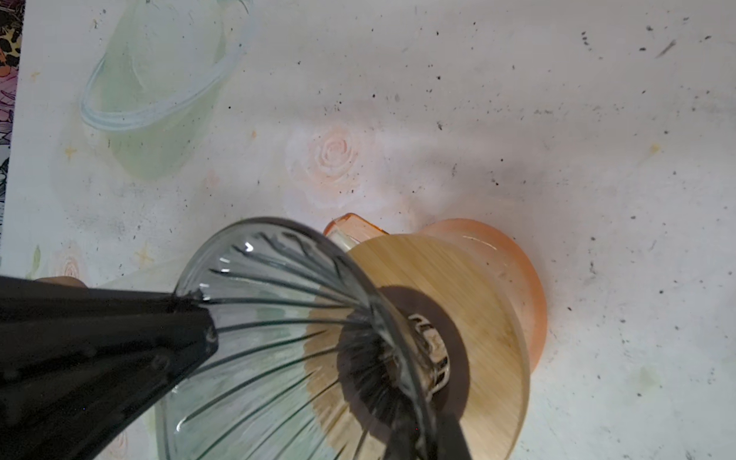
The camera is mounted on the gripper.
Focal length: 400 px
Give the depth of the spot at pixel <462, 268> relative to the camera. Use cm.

14.7 cm.

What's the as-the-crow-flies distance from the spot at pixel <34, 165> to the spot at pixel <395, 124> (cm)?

51.7 cm.

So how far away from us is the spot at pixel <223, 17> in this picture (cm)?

37.8 cm.

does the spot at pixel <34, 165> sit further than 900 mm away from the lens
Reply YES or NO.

NO.

